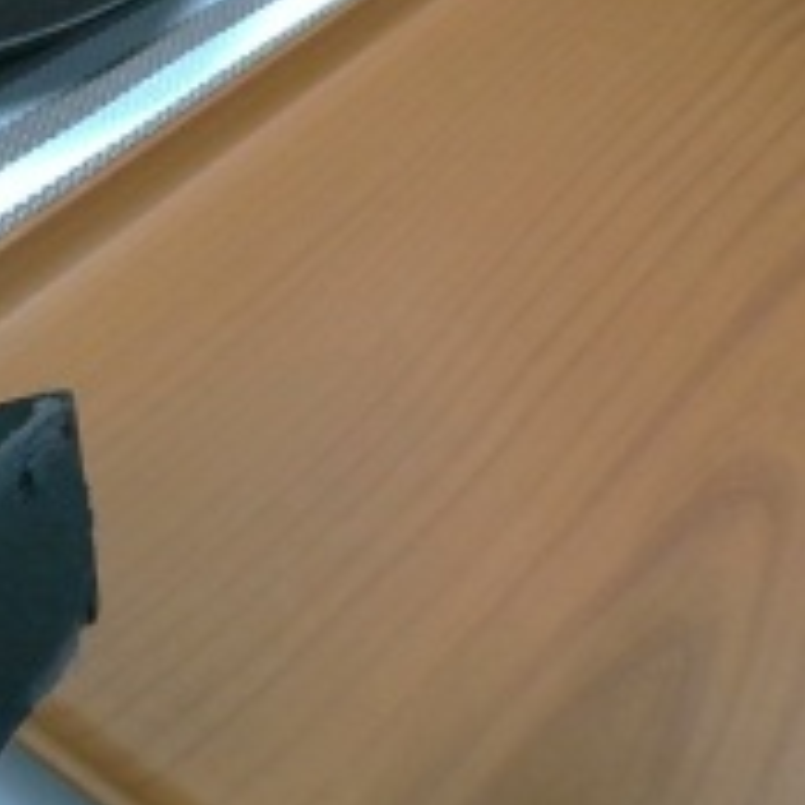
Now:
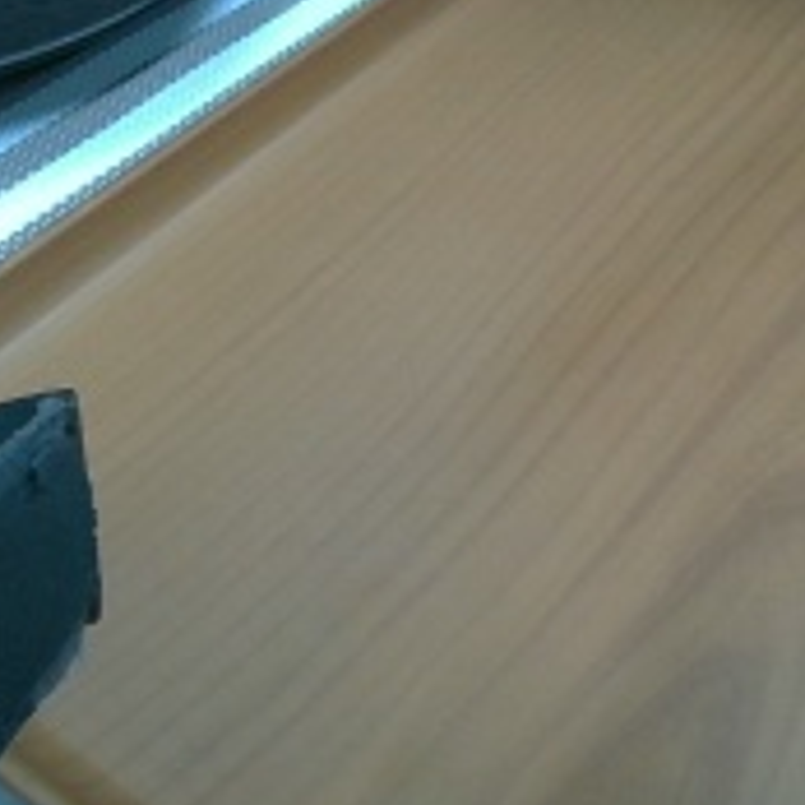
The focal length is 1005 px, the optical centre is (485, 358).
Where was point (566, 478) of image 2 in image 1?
[534, 459]
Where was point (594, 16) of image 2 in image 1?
[570, 16]
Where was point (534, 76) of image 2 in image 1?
[510, 74]
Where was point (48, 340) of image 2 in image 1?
[40, 316]
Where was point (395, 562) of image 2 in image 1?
[371, 534]
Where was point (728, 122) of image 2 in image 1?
[695, 124]
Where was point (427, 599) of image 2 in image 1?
[402, 569]
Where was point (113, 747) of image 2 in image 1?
[103, 702]
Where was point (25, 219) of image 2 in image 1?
[15, 200]
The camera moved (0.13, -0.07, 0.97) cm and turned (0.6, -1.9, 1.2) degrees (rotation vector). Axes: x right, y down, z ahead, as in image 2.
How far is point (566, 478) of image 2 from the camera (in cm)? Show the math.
Match in image 1: (534, 459)
Lens distortion: small
Without the rotation = (534, 459) rotated by (-0.6, 1.9, -1.2) degrees = (570, 468)
Shift in y = 468 − 478 = -10 px
Pixels from centre = 468 − 358 = 110 px
Depth = (focal length × move down − pixels from centre × move ahead) / shift = (1005 × (-0.07) − 110 × 0.97) / (-10) = (-70.35 − 106.7) / (-10) = -177.05 / (-10) = 17.7 cm
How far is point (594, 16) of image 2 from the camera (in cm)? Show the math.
Match in image 1: (570, 16)
Lens distortion: small
Without the rotation = (570, 16) rotated by (-0.6, 1.9, -1.2) degrees = (596, 25)
Shift in y = 25 − 16 = 9 px, too small to triangulate
Depth ≈ 27.2 cm
